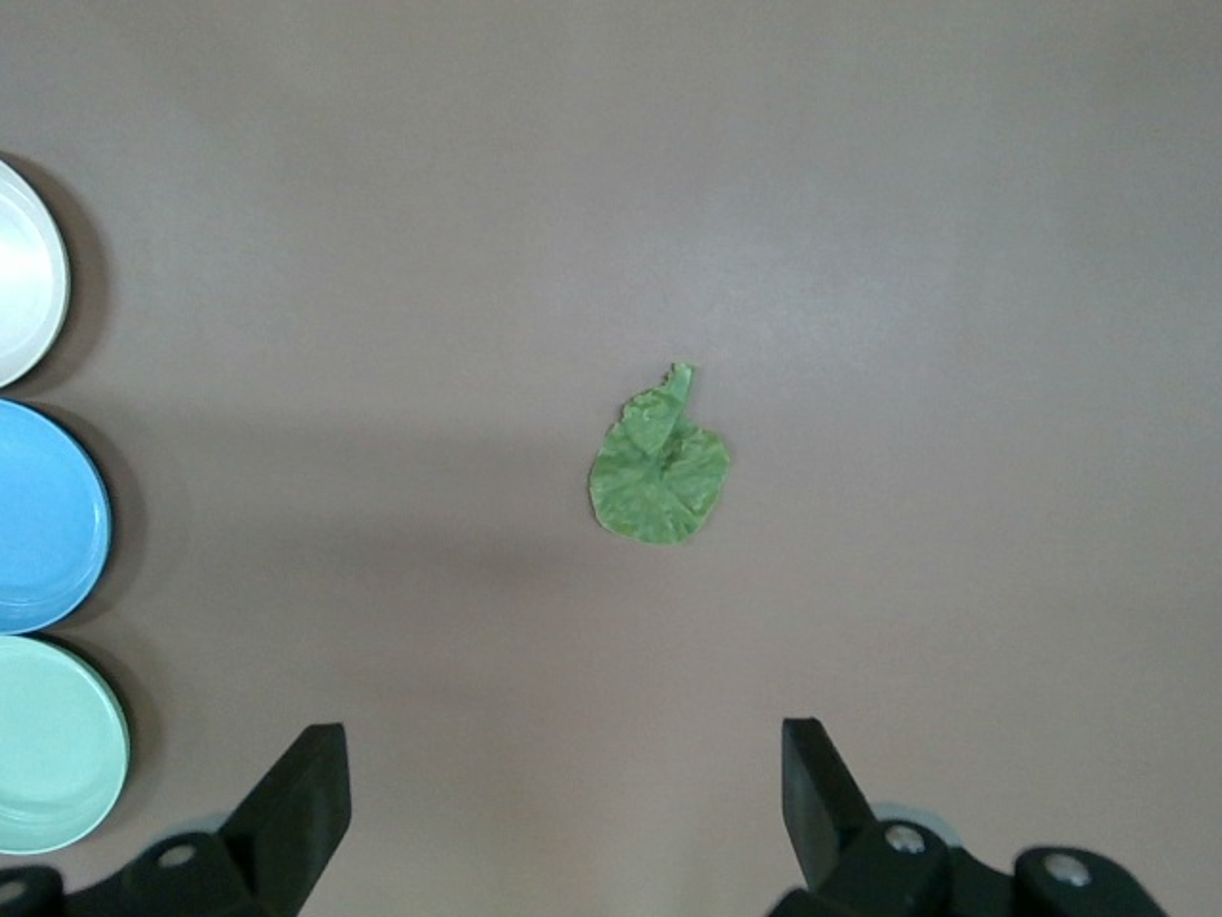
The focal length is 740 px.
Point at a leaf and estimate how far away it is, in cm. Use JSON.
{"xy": [659, 469], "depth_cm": 59.3}
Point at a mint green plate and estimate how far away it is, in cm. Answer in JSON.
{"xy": [65, 749], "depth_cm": 63.5}
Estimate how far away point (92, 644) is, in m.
0.639
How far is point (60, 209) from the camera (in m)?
0.582
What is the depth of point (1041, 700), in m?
0.614
